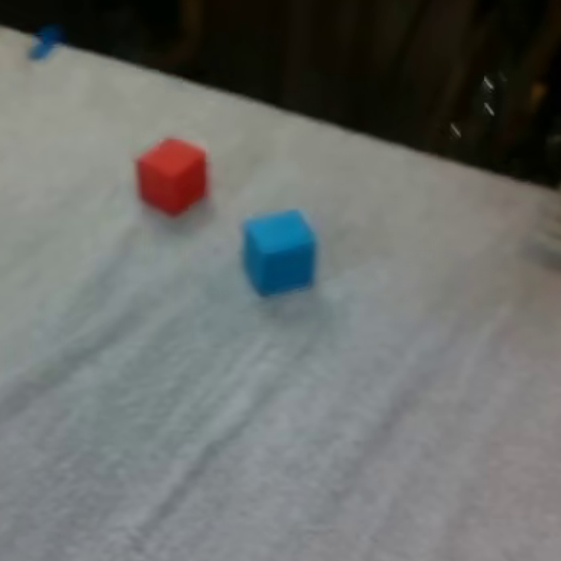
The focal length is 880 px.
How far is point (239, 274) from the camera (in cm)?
59.9
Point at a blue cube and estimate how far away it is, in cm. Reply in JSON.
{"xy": [279, 238], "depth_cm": 57.4}
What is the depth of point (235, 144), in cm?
70.5
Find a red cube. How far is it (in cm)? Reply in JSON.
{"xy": [171, 168], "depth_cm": 63.0}
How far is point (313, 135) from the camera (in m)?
0.709
